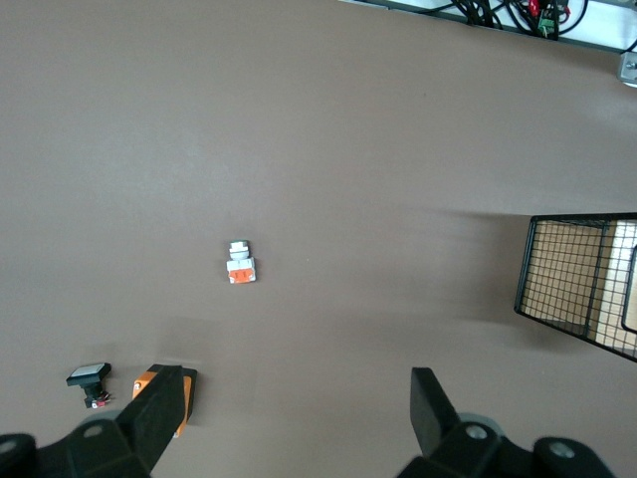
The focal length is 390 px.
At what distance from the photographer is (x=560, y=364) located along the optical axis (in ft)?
2.061

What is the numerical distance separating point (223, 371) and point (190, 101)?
0.421m

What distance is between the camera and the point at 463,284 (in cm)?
61.4

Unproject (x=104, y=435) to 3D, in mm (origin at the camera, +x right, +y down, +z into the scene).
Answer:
(-58, 52, 103)

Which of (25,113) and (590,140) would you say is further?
(590,140)

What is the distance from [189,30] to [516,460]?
2.150ft

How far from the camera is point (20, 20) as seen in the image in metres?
0.564

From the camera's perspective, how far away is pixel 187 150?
0.585 meters

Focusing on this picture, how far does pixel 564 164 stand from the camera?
24.05 inches

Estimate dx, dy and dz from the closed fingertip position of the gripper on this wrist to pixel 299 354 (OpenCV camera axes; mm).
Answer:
(-25, 113, 445)

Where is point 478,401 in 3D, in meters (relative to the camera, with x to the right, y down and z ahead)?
(0.256, 0.259, 0.626)

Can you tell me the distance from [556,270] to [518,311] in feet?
0.332

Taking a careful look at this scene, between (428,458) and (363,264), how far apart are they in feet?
1.709

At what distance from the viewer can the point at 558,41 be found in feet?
1.976

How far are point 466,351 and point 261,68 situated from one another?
0.548 meters

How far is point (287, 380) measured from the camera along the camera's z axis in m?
0.611

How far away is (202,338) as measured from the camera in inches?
23.69

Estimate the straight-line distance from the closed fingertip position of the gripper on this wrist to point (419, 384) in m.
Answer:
0.054

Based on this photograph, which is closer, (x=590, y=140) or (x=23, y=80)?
(x=23, y=80)

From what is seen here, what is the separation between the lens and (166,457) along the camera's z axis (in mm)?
610

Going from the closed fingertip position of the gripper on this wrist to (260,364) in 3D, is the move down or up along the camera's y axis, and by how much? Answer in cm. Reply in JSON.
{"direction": "down", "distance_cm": 13.0}

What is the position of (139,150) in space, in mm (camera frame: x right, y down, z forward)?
(-276, -140, 581)

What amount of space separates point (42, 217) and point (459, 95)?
2.189ft

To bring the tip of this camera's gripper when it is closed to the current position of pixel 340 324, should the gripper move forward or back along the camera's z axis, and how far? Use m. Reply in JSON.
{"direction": "forward", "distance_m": 0.445}
